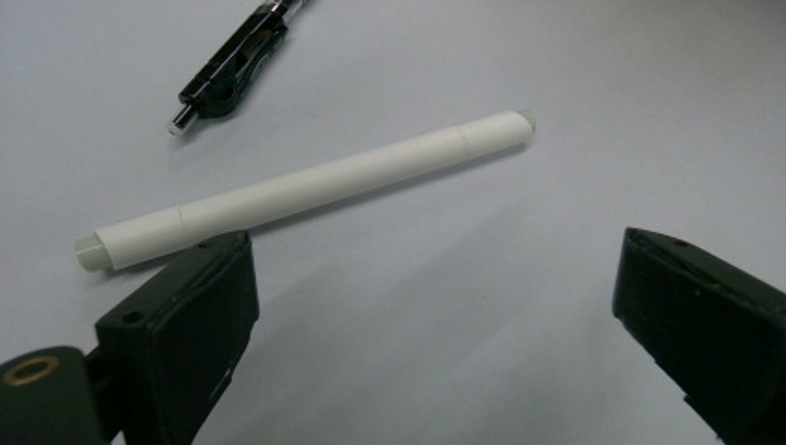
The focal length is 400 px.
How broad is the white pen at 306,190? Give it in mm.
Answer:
12mm
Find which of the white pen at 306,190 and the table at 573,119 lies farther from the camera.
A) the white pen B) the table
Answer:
B
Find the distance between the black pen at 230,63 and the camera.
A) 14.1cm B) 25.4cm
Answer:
A
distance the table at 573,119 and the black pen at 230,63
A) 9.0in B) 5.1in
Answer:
B
